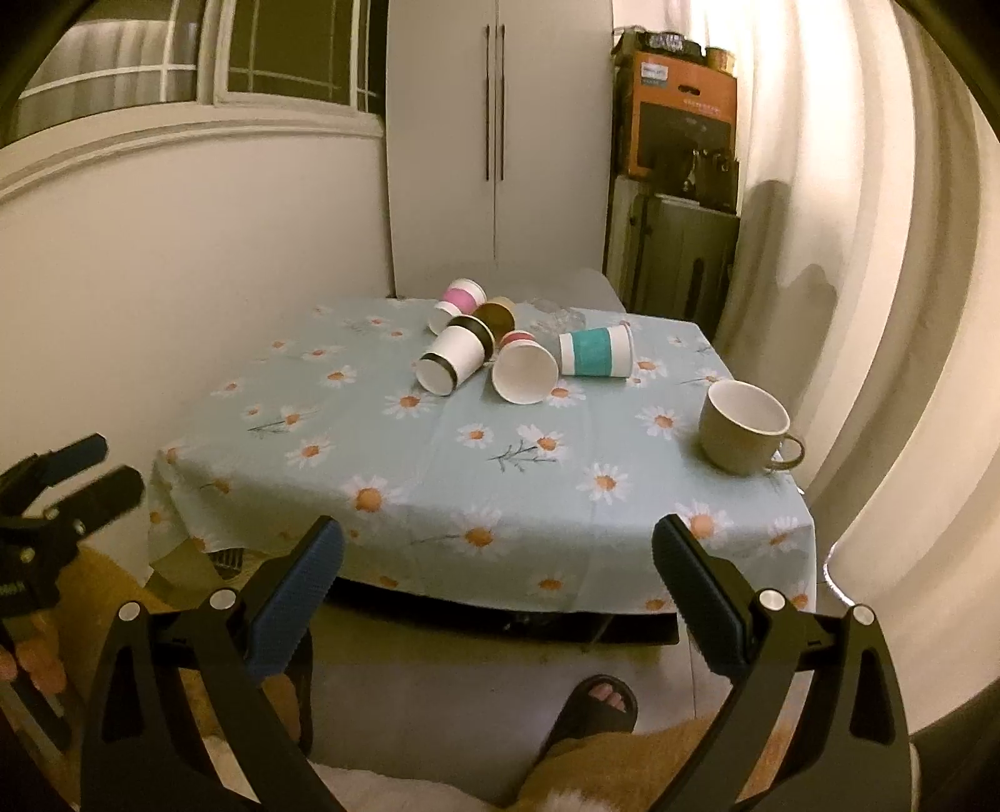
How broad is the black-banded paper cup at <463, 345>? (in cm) 6.2 cm
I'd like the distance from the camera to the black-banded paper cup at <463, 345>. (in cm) 46.1 cm
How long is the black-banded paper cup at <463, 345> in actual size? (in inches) 4.4 in
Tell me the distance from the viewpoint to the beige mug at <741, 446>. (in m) 0.321 m
